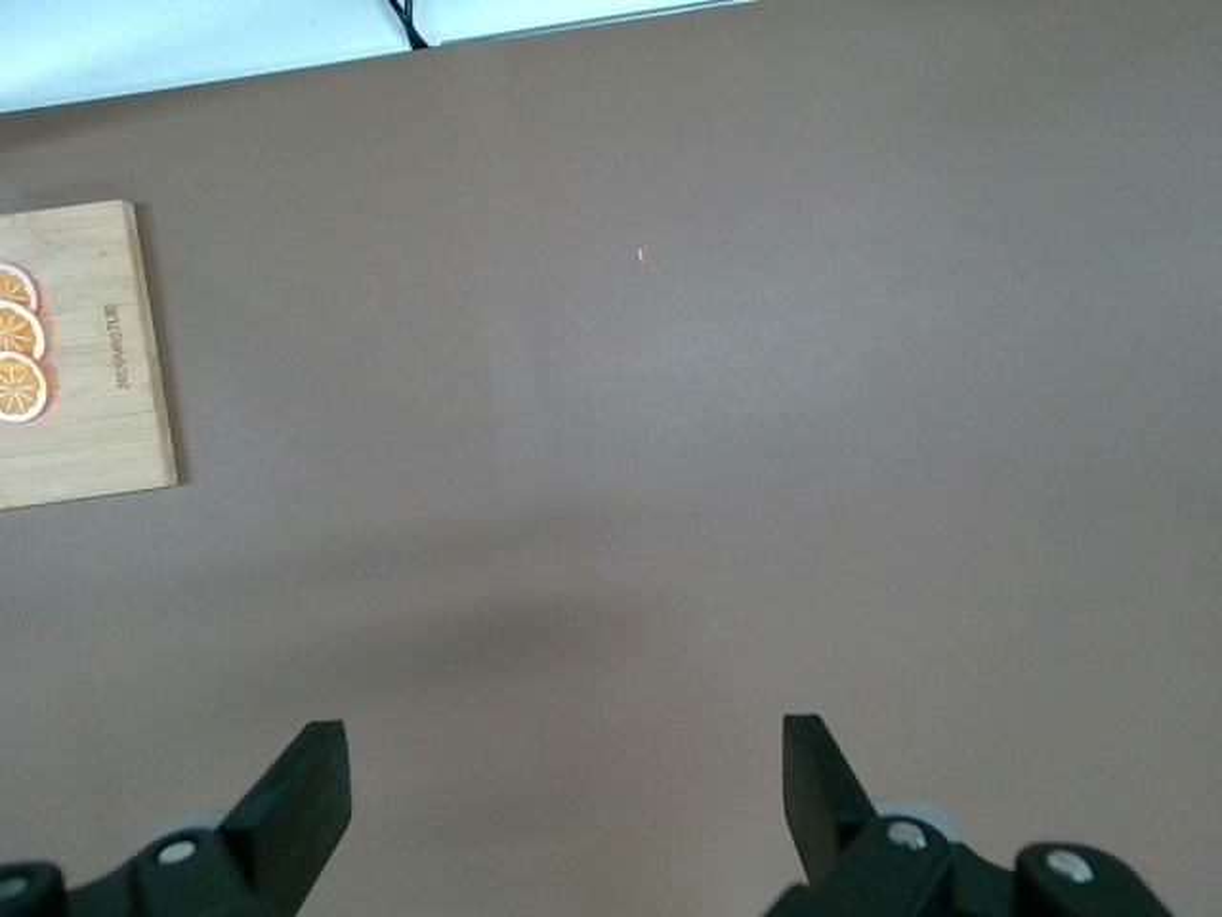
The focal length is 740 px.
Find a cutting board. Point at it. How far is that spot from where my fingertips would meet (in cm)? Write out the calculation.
Where the fingertips would meet: at (567, 730), depth ≈ 16.4 cm
Cutting board: at (83, 400), depth ≈ 60.5 cm
Ahead = object depth - fingertip depth = 60.5 - 16.4 = 44.1 cm
Right of the fingertips ≈ -42.9 cm
Down from the fingertips ≈ -11.0 cm
Straight-line distance = sqrt(ahead^2 + right^2 + down^2) = sqrt(44.1^2 + (-42.9)^2 + (-11.0)^2) = 62.5 cm
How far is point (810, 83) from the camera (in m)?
0.603
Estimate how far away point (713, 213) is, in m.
0.608
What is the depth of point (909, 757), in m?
0.629
